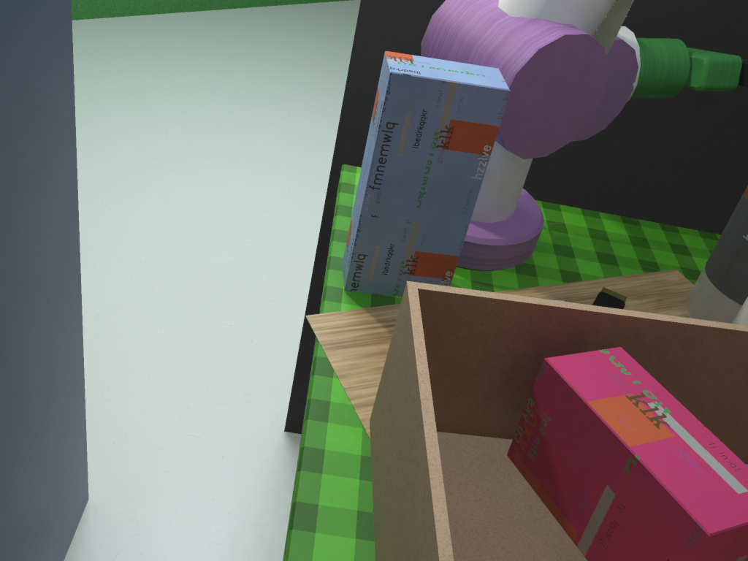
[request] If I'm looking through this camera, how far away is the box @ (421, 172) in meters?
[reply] Approx. 0.587 m
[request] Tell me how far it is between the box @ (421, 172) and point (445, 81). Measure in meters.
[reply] Approx. 0.071 m
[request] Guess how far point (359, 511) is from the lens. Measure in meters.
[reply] Approx. 0.478 m
